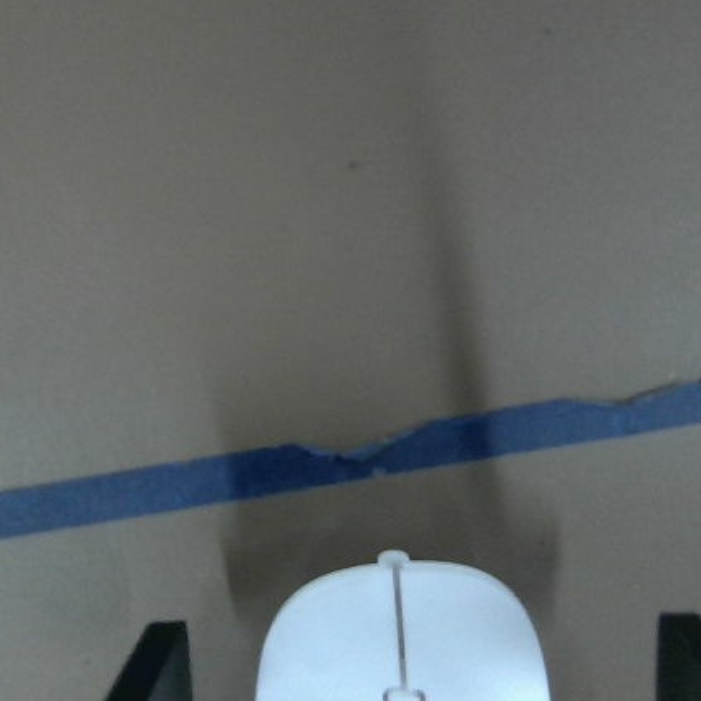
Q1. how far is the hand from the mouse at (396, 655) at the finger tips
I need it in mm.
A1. 19

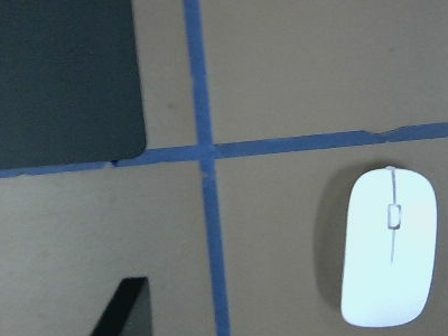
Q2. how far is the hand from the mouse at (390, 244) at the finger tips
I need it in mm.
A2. 185

